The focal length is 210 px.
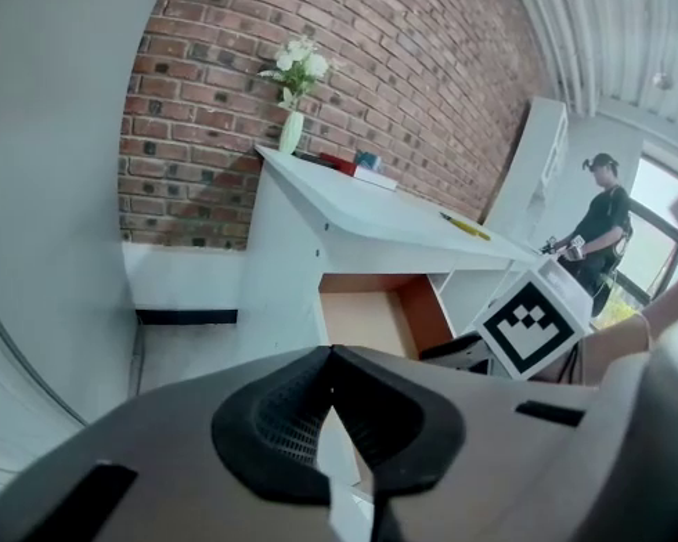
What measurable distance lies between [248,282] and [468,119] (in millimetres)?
1311

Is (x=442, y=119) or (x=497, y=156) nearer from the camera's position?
(x=442, y=119)

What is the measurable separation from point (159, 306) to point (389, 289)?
841 mm

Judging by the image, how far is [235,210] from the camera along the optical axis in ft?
2.094

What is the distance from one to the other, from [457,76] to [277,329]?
1250 millimetres

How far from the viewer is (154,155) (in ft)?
1.359

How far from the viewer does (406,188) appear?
0.934 metres

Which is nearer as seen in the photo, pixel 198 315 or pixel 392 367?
pixel 392 367

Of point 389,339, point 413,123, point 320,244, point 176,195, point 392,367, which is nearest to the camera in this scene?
point 392,367

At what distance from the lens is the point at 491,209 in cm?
137.0

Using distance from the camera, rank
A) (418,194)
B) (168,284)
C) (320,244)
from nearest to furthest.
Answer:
(320,244), (168,284), (418,194)

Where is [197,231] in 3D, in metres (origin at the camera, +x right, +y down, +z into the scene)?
(-0.482, -0.127, 0.614)

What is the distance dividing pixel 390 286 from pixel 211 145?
0.634 meters

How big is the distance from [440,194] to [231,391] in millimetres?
1284

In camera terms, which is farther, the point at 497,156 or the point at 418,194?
the point at 497,156

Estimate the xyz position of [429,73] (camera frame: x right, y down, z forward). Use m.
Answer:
(0.392, -0.812, 0.614)

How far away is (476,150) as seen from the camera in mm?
1014

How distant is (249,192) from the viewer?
62.5 cm

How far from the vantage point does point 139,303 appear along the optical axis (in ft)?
1.999

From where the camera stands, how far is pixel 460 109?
2.584ft

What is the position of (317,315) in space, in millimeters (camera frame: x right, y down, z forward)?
(-26, 56, 256)

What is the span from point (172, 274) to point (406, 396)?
2.735 ft

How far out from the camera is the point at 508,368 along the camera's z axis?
13.5cm
